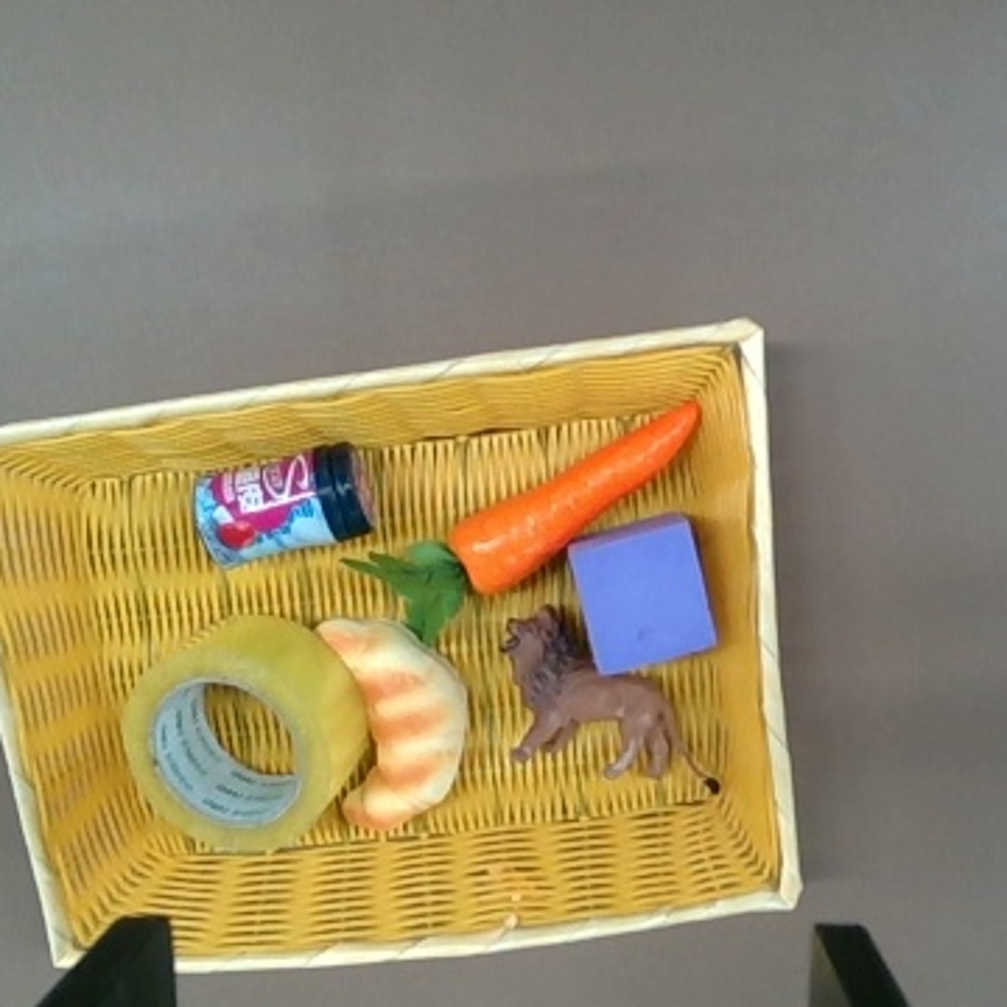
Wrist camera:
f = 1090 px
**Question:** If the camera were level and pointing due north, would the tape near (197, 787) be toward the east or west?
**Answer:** west

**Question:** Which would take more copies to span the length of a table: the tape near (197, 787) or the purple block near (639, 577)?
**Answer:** the purple block

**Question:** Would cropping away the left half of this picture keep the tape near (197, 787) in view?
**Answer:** no

